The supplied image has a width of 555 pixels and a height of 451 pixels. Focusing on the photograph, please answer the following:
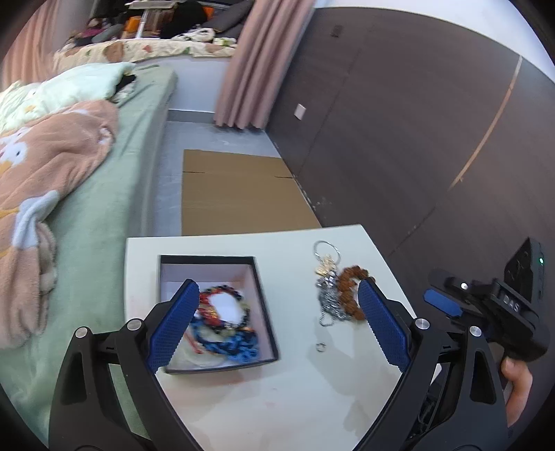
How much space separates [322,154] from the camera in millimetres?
1110

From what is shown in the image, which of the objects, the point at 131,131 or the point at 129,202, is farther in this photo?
the point at 131,131

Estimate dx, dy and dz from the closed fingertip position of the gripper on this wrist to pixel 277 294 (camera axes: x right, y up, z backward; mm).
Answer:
(-1, -63, -148)

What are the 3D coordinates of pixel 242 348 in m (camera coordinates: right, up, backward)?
(-0.037, -0.134, -0.196)

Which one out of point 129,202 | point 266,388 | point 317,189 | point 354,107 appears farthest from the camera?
point 317,189

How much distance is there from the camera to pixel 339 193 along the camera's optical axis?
3.306ft

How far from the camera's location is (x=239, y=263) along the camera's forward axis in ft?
0.771

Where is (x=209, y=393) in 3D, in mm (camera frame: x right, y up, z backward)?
(-72, -180, -161)

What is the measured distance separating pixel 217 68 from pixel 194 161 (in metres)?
0.780

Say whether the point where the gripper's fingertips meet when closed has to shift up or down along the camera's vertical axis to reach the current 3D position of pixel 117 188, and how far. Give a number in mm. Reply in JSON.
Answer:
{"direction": "up", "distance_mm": 96}

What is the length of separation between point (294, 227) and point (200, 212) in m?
0.456

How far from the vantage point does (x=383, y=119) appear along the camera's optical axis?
740 mm

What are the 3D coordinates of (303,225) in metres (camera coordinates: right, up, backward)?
(0.127, -0.015, -1.082)

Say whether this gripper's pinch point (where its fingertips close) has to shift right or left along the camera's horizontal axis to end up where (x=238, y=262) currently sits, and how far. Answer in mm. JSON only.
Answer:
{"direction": "left", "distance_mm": 44}

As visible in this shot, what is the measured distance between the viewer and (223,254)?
0.291 m

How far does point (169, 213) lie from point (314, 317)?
0.797 m

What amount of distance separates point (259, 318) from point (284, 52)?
1620 millimetres

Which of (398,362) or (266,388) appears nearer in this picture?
(398,362)

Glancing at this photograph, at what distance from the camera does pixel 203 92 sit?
4.393ft

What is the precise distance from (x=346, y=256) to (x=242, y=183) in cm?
89.2

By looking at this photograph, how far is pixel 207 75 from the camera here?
1241 millimetres

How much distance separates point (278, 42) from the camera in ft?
3.615

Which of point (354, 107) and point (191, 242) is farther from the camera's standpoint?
point (354, 107)

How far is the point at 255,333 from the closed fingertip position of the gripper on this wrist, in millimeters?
126

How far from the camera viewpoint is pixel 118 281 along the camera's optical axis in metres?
0.210

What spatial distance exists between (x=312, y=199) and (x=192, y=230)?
0.677m

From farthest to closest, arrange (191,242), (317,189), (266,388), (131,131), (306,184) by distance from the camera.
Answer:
(306,184) → (317,189) → (131,131) → (191,242) → (266,388)
